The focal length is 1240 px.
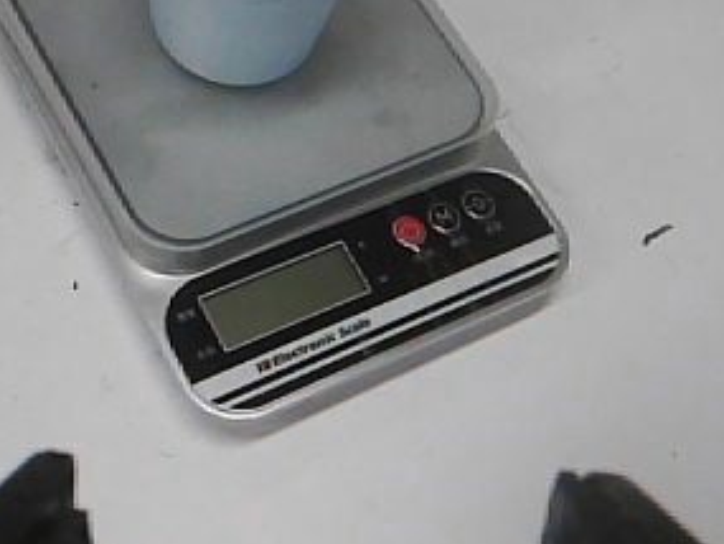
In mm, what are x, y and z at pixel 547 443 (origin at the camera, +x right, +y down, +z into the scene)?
(62, 57, 418)

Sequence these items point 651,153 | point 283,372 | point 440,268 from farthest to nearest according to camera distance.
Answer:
point 651,153 → point 440,268 → point 283,372

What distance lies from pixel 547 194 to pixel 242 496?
0.167 metres

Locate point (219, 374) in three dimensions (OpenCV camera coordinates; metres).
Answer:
(-0.044, 0.032, 0.385)

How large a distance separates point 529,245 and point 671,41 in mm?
142

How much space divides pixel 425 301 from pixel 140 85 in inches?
4.66

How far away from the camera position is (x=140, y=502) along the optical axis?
0.382 m

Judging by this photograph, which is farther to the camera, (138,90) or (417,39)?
(417,39)

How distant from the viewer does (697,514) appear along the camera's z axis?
41.6cm

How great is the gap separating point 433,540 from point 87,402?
11.7 cm

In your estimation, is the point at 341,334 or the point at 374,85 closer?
the point at 341,334

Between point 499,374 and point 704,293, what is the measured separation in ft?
0.294

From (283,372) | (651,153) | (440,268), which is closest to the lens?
(283,372)

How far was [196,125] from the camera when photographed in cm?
40.8

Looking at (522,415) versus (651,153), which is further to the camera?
(651,153)

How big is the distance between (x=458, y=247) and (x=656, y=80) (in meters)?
0.139

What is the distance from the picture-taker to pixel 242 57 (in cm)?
39.9

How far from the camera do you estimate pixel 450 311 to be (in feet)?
1.357

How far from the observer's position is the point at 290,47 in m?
0.402

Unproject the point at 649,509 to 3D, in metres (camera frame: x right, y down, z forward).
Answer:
(0.025, 0.020, 0.107)

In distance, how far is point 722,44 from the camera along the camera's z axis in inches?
20.61

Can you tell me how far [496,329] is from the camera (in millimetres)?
436

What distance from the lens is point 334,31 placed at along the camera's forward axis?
0.439 m
